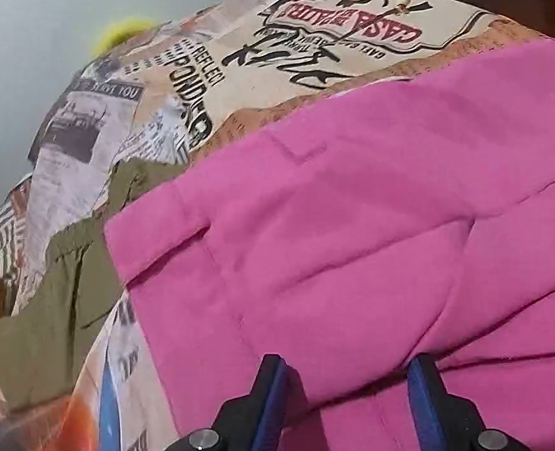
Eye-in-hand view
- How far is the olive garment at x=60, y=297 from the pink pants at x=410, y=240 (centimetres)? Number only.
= 38.9
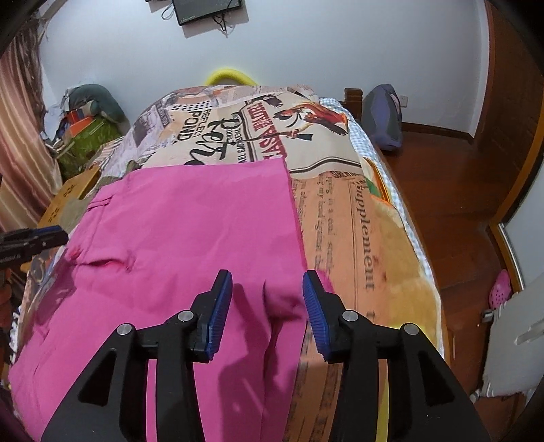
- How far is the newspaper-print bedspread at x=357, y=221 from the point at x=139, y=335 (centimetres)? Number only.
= 22.4
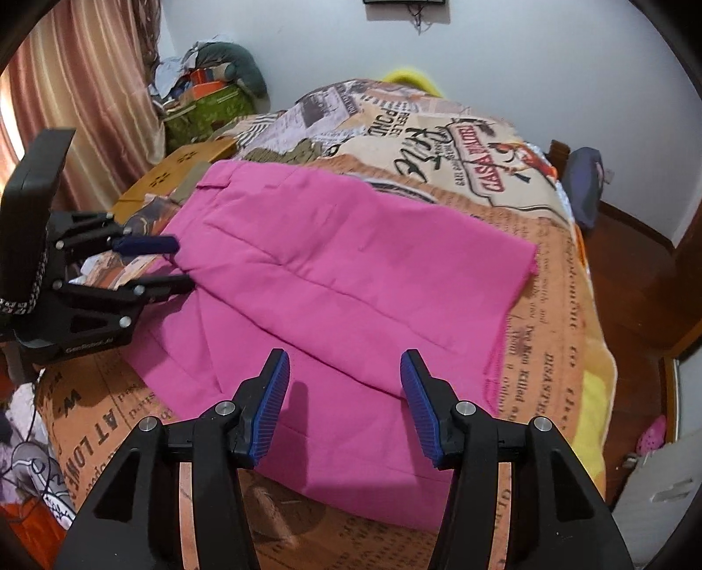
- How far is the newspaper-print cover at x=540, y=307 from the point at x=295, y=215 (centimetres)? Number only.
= 24.3
